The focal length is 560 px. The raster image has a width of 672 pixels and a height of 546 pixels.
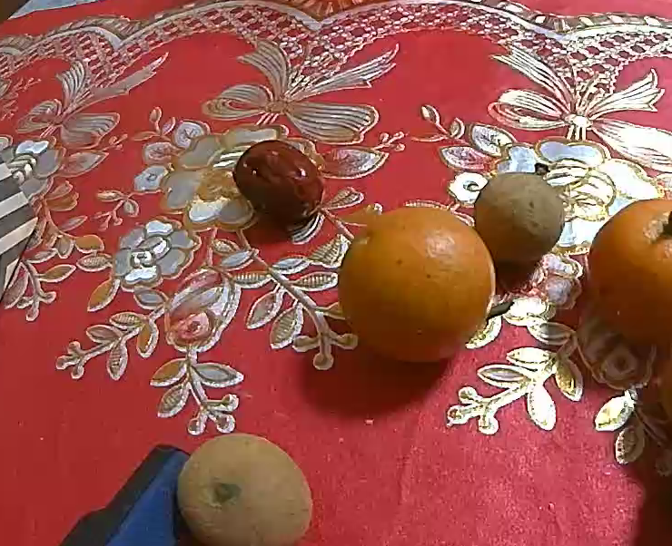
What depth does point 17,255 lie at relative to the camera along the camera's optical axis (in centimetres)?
16.8

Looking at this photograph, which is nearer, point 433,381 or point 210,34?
point 433,381

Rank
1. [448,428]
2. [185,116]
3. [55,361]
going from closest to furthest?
1. [448,428]
2. [55,361]
3. [185,116]

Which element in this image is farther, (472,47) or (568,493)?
(472,47)

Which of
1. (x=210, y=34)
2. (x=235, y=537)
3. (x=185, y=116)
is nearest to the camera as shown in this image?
(x=235, y=537)

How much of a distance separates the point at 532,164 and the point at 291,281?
8.2cm

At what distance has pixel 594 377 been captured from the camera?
0.12 meters

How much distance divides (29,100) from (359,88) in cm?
17.4

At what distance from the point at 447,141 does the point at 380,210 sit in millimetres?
37

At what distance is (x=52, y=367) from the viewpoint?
0.470 feet

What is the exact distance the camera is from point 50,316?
154 millimetres

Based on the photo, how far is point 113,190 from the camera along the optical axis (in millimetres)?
185

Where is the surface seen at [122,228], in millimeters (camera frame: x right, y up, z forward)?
(-70, 15, 172)

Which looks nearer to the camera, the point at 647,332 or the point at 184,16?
the point at 647,332

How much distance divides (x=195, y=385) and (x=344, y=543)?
5.3 cm

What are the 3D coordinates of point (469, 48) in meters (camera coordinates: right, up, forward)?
(0.052, 0.093, 0.211)

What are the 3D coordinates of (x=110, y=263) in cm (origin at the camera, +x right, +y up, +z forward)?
(-7.1, 0.3, 16.4)

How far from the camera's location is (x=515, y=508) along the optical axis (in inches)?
4.08

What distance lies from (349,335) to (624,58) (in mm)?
170

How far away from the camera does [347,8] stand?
0.24 metres

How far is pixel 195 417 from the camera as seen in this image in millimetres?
128

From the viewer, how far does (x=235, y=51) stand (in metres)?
0.23

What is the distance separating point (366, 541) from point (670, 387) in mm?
71
